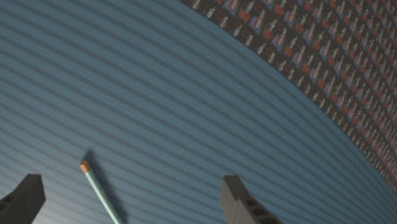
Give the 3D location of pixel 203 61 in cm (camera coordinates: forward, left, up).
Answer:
(23.2, -0.6, 4.7)

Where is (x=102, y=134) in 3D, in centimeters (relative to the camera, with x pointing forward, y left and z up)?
(21.8, 8.7, -2.0)

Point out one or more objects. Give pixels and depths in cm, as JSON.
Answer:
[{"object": "pen", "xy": [101, 194], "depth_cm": 22.3}]

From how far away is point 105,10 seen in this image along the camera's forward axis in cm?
19.6

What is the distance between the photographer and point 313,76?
4.333 feet

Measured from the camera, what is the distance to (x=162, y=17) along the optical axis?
0.697 ft

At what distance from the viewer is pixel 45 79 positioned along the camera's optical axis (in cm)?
19.2

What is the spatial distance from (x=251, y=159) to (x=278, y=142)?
0.04m

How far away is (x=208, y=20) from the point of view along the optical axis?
225 mm

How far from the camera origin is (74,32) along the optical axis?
0.19 m

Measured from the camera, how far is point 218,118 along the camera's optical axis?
249mm

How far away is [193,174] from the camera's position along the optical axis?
25.5cm
